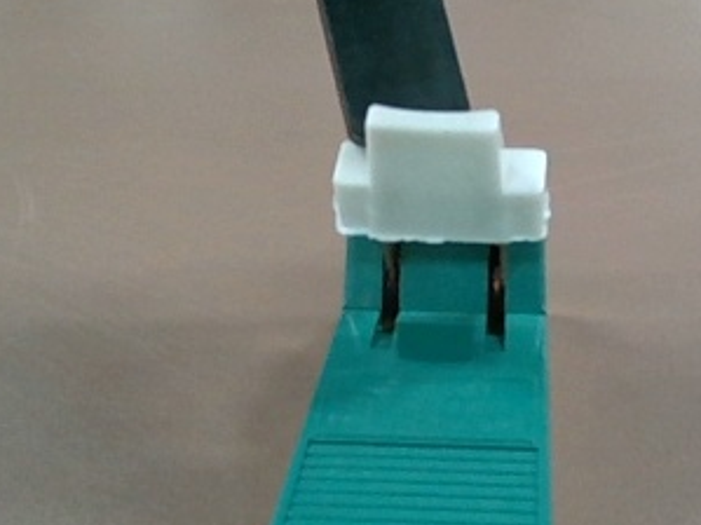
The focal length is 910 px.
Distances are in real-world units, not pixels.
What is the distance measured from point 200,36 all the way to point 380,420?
1.429 ft

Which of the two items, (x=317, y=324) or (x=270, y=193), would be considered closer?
(x=317, y=324)

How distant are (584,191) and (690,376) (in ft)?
0.375

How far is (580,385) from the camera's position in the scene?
213 mm

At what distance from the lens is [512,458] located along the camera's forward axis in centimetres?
14.8

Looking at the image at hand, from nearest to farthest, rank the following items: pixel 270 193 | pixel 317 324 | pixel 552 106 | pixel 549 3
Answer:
1. pixel 317 324
2. pixel 270 193
3. pixel 552 106
4. pixel 549 3

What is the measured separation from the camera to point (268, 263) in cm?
28.4

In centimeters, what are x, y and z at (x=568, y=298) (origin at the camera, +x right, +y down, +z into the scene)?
(6.1, 1.0, 25.0)

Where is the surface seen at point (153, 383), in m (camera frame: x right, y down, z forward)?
(-0.048, 0.030, 0.231)

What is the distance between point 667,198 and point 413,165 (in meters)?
0.161

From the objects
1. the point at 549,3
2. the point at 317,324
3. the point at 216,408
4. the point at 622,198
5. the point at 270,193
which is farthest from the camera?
the point at 549,3

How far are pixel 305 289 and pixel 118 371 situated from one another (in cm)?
5.8

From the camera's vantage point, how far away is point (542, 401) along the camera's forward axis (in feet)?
0.524

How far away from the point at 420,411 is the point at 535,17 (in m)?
0.438

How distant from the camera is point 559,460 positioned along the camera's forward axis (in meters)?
0.191

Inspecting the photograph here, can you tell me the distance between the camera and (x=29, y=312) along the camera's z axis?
0.268 metres

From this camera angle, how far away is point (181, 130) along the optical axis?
0.401m

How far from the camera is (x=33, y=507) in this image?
7.63 inches

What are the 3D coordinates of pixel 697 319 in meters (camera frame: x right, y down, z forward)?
(0.093, 0.015, 0.235)

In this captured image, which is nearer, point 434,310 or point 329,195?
point 434,310

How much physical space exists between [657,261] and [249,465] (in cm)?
13.9

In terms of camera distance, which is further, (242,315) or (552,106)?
(552,106)

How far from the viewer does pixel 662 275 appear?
10.17 inches
